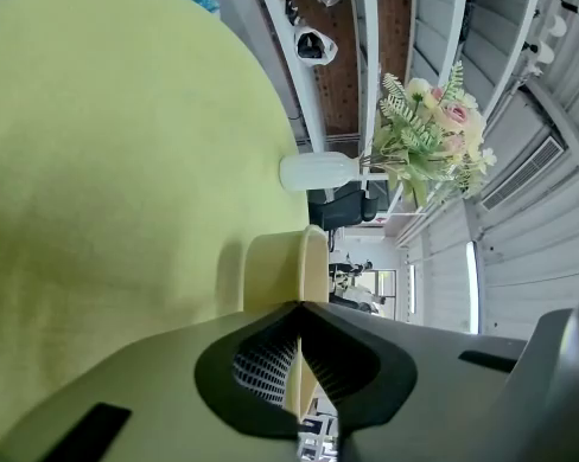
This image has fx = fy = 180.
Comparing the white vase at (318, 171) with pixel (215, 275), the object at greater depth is the white vase at (318, 171).
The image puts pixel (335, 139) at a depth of 2.02 m.
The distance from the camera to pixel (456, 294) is 2.59 m.
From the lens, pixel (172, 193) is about 0.11 m away.
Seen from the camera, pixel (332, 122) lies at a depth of 1.86 m.
